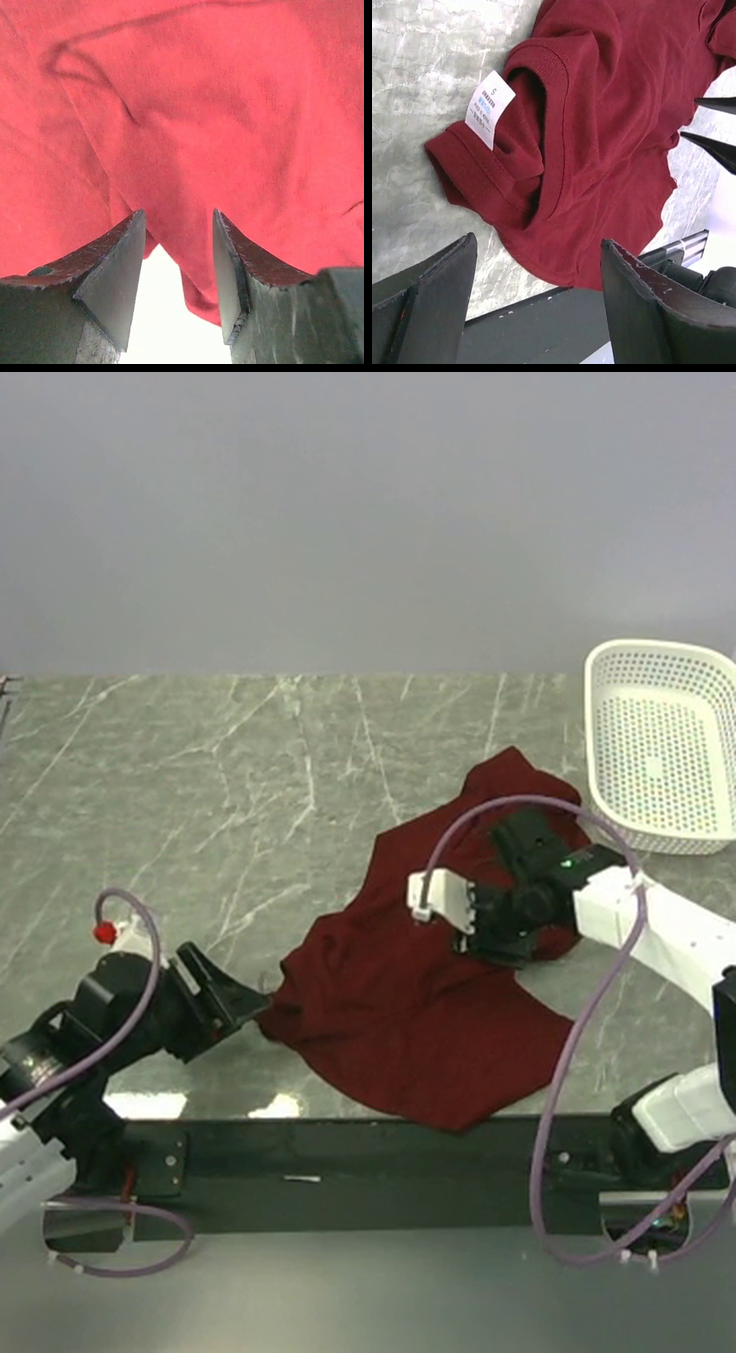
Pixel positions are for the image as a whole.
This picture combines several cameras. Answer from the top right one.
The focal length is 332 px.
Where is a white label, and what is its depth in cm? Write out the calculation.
Pixel: (488, 110)
Endpoints: (477, 134), (501, 77)
Size in the image = √((501 − 477)² + (134 − 77)²) = 62 px
Real size ≈ 3.2 cm
Distance = focal length × real size / size in the image = 332 × 3.2 / 62 = 17.1 cm
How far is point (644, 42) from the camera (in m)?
0.31
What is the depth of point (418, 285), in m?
0.09
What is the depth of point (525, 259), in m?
0.26
